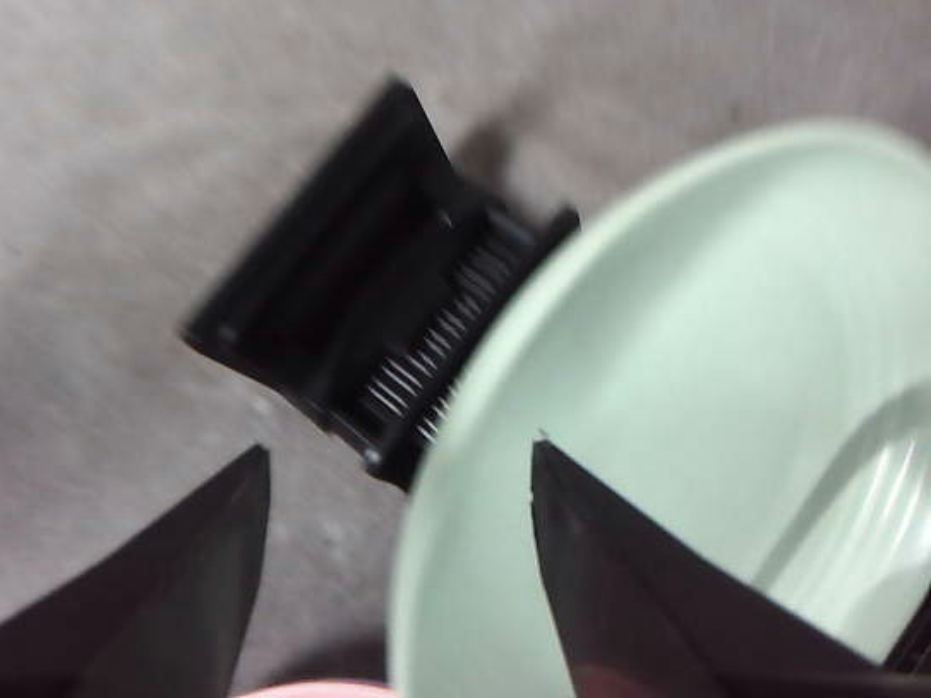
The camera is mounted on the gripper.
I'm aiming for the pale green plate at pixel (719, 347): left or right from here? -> right
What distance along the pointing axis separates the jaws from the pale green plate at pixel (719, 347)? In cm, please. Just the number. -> 7.7
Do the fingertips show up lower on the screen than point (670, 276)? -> yes
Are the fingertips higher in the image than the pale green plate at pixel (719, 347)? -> no
